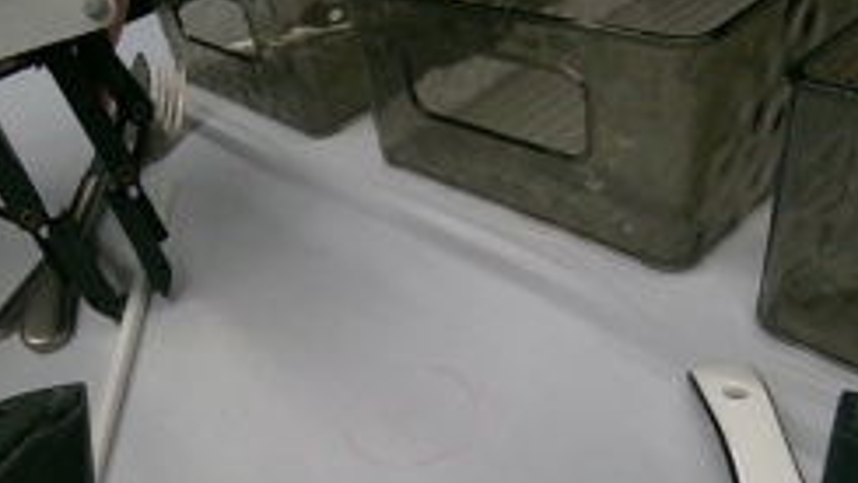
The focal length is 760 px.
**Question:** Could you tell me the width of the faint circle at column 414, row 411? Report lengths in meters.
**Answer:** 0.039

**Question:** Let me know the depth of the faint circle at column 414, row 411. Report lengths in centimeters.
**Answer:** 22.6

